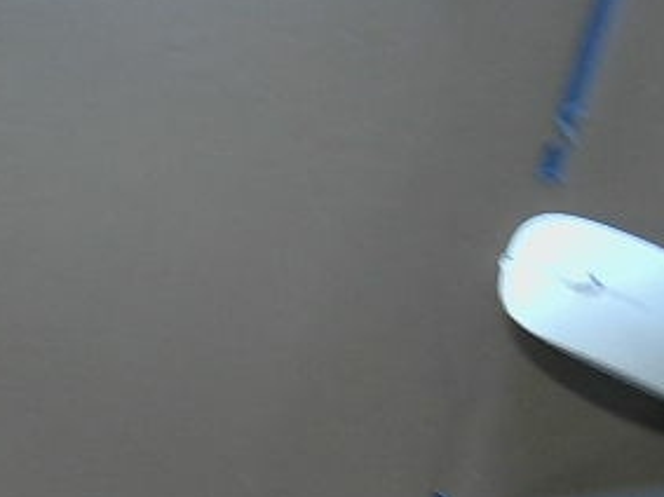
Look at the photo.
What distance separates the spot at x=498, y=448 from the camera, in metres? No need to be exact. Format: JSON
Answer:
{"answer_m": 0.45}
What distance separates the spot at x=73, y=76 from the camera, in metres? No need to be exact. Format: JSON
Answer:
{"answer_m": 0.44}
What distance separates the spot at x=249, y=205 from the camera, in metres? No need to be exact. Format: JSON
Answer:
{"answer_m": 0.45}
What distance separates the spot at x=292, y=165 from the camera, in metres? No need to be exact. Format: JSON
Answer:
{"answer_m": 0.46}
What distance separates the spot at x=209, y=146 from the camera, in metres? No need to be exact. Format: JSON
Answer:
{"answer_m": 0.45}
